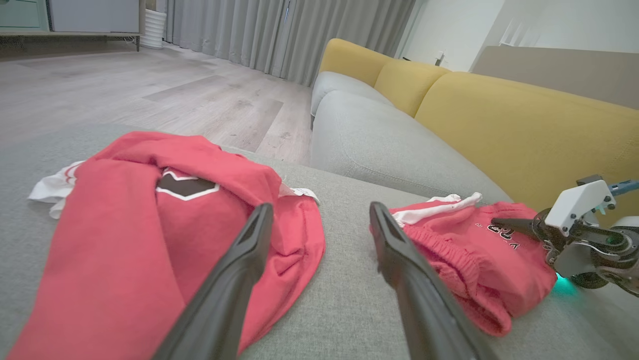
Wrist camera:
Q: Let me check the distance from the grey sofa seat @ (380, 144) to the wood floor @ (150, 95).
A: 144.4 centimetres
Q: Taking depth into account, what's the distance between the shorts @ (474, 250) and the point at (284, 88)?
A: 284.2 centimetres
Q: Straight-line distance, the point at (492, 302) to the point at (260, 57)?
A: 362.5 centimetres
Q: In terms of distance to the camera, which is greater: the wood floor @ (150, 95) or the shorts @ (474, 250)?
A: the wood floor
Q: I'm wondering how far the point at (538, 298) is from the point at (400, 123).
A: 87.5 centimetres
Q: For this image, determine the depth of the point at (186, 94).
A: 160.8 centimetres
